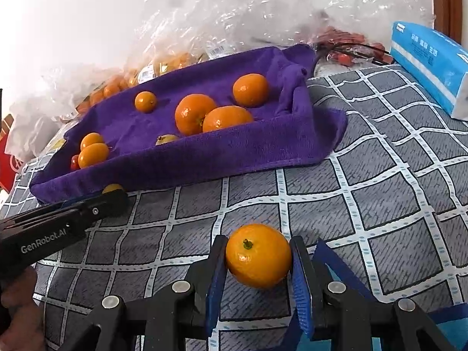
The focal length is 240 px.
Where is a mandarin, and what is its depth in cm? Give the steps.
Position in the image: (258, 255)
Endpoints: (225, 256), (291, 256)
Span in the image = 291 - 225 = 66 px
Real span ≈ 2.9 cm
Depth = focal length × real span / span in the image = 240 × 2.9 / 66 = 10.5 cm
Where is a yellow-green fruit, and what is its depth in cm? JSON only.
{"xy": [113, 188], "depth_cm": 17.8}
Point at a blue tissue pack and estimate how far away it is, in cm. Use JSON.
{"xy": [441, 69], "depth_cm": 16.0}
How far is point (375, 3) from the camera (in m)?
0.282
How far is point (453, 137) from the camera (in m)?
0.149
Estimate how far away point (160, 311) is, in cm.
6.2
